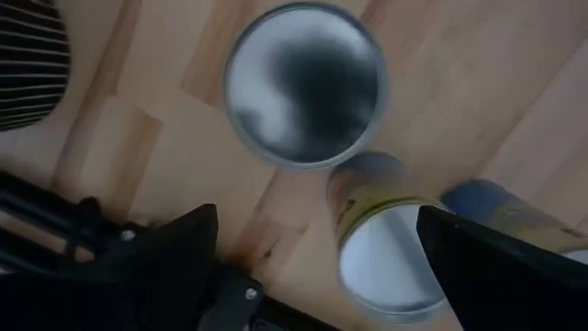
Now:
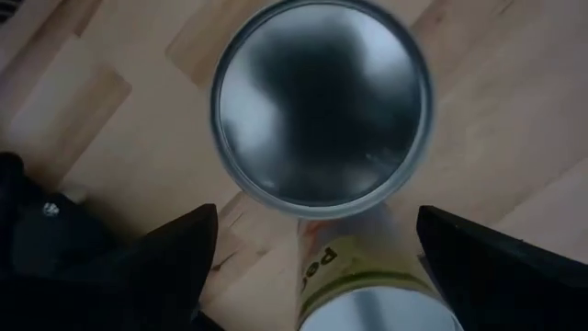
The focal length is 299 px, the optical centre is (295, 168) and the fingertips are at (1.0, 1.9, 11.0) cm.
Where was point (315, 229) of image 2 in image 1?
[339, 191]
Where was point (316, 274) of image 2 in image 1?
[343, 219]
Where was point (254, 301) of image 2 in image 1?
[307, 275]
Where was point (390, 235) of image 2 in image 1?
[397, 175]
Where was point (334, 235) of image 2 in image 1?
[352, 189]
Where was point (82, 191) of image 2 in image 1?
[146, 217]
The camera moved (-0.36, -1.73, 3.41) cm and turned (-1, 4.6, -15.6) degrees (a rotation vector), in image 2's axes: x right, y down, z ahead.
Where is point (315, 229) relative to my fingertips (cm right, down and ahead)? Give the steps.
Match in image 1: (339, 191)
Lens distortion: small
Without the rotation = (339, 191) rotated by (1, -4.6, 15.6) degrees = (308, 193)
Parallax in y = 193 - 229 = -36 px
Pixels from centre = 193 - 168 = 25 px
Depth = (focal length * move down - pixels from centre * move ahead) / parallax = (299 * (-1.73) - 25 * 3.41) / (-36) = (-517.27 - 85.25) / (-36) = -602.52 / (-36) = 16.7 cm
Right of the camera = (x - centre x) * depth / focal length = (315 - 295) * 16.7 / 299 = 1.1 cm
Down from the camera = (y - centre y) * depth / focal length = (229 - 168) * 16.7 / 299 = 3.4 cm
Offset = (right, down, depth) - fingertips = (1.1, 3.4, 16.7) - (1.0, 1.9, 11.0) = (0.1, 1.5, 5.7) cm
Between the fingers? no
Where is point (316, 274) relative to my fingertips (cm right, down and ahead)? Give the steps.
Match in image 1: (343, 219)
Lens distortion: small
Without the rotation = (343, 219) rotated by (1, -4.6, 15.6) degrees = (304, 221)
Parallax in y = 221 - 274 = -53 px
Pixels from centre = 221 - 168 = 53 px
Depth = (focal length * move down - pixels from centre * move ahead) / parallax = (299 * (-1.73) - 53 * 3.41) / (-53) = (-517.27 - 180.73) / (-53) = -698 / (-53) = 13.2 cm
Right of the camera = (x - centre x) * depth / focal length = (316 - 295) * 13.2 / 299 = 0.9 cm
Down from the camera = (y - centre y) * depth / focal length = (274 - 168) * 13.2 / 299 = 4.7 cm
Offset = (right, down, depth) - fingertips = (0.9, 4.7, 13.2) - (1.0, 1.9, 11.0) = (-0.1, 2.8, 2.2) cm
Between the fingers? no
